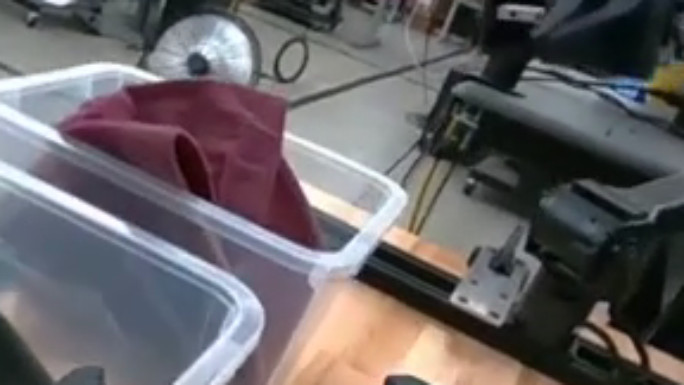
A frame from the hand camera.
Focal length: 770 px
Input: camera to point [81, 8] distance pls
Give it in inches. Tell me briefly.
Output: In camera coordinates, point [81, 8] has a depth of 194.1 in.
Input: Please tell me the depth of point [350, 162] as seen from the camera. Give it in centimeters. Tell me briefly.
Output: The camera is separated from point [350, 162] by 56.5 cm.
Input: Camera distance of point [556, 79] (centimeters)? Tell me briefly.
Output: The z-distance from the camera to point [556, 79] is 127.6 cm.
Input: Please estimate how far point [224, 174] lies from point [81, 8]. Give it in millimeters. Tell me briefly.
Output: The 3D distance between point [224, 174] and point [81, 8] comes to 4848 mm.
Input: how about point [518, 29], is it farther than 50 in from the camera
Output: no
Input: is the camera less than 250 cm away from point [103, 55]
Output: no
